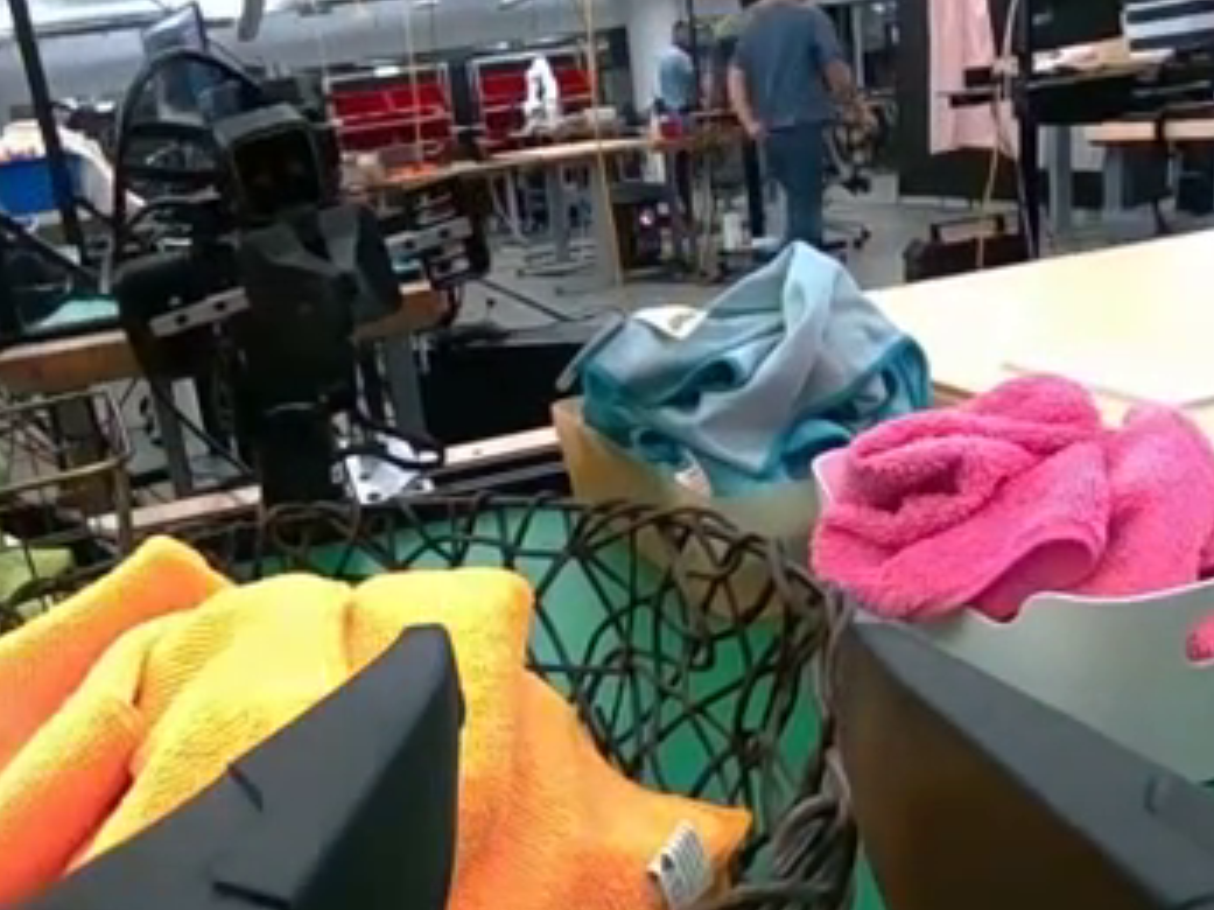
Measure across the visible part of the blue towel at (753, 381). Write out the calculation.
Real size: about 17.3 cm
Opposite edges: (615, 442), (891, 322)
Size in the image = sqrt((891 - 615)^2 + (442 - 322)^2) = 301 px
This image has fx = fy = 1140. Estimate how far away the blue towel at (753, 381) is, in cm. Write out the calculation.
Distance = focal length * real size / size in the image = 1140 * 17.3 / 301 = 65.5 cm
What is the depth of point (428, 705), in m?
0.087
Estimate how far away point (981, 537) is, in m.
0.426
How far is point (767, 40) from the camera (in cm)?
440.5
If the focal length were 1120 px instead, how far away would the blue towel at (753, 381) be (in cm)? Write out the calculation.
Distance = focal length * real size / size in the image = 1120 * 17.3 / 301 = 64.4 cm
